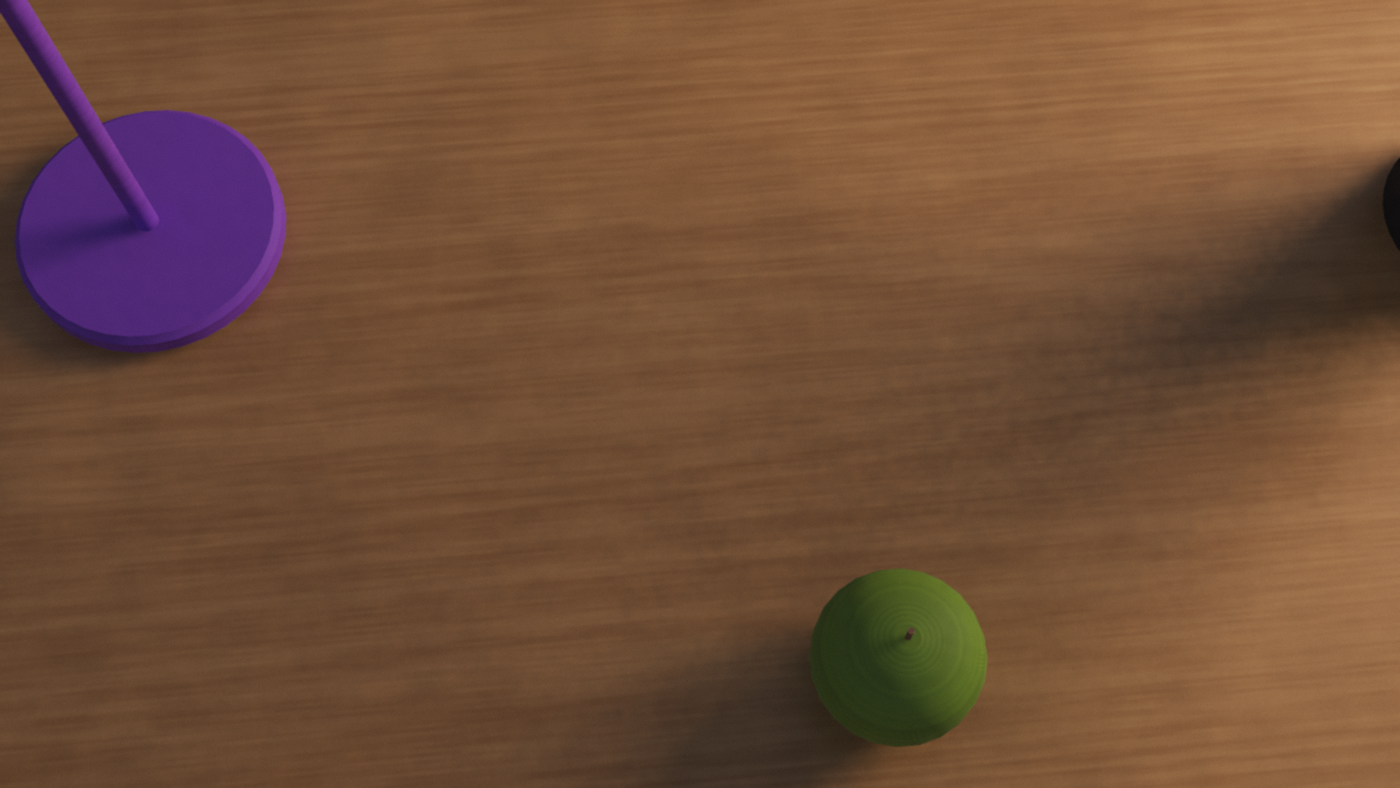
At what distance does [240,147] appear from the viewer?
2.525ft

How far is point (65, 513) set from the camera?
2.354 ft

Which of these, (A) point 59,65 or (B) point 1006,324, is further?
(B) point 1006,324

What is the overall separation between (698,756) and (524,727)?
0.236 feet

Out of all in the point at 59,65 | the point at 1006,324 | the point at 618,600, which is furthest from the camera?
the point at 1006,324

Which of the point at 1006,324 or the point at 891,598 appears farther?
the point at 1006,324

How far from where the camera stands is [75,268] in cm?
74.6

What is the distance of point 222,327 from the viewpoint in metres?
0.747

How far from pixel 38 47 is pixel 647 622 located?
325 millimetres

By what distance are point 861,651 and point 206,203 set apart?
359 millimetres

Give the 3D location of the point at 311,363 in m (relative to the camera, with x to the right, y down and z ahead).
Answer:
(-0.172, -0.013, 0.745)

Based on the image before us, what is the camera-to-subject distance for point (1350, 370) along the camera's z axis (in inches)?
29.52

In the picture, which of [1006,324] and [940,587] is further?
[1006,324]

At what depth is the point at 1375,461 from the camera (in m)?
0.734

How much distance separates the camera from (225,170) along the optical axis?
76.5 centimetres

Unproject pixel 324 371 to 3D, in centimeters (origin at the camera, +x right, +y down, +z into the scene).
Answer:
(-16.6, -1.0, 74.4)

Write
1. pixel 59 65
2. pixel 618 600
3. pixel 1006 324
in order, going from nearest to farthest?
pixel 59 65 < pixel 618 600 < pixel 1006 324

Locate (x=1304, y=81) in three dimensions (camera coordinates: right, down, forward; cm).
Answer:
(28.9, -15.0, 80.6)

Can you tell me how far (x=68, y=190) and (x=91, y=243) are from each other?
3.0 centimetres

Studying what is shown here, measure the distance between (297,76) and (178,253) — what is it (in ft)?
0.361

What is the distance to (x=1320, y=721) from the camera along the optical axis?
691mm

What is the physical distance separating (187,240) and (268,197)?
4.0 cm

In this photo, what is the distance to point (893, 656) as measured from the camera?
63.4cm
